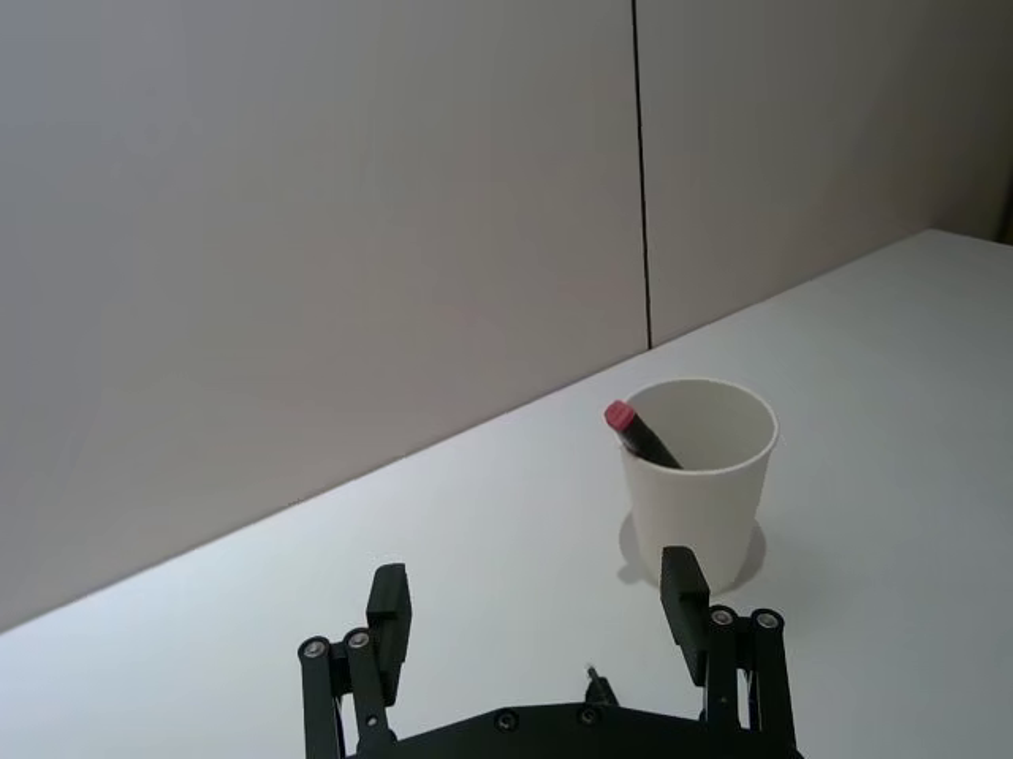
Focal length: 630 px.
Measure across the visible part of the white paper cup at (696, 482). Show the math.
True span ~ 7.3 cm
Opposite edges: (623, 469), (760, 494)
Span in pixels = sqrt((760 - 623)**2 + (494 - 469)**2) = 139 px
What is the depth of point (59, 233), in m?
0.36
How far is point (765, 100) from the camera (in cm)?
55.8
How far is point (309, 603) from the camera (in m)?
0.41
